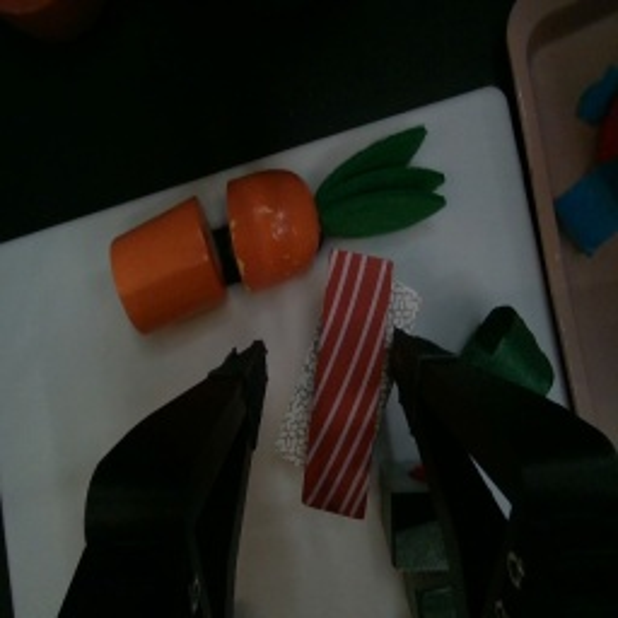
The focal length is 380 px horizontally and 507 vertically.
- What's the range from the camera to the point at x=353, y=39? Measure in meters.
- The camera is 0.193 meters from the point at x=353, y=39.
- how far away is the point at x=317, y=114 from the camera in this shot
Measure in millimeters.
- The point at x=317, y=114 sits about 190 millimeters away.
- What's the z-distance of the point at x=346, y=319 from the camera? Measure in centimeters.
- 14.7 centimeters from the camera.
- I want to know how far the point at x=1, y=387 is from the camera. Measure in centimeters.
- Around 18.6 centimeters.
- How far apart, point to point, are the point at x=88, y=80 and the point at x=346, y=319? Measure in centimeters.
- Straight line: 17.1 centimeters.
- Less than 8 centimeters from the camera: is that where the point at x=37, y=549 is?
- No
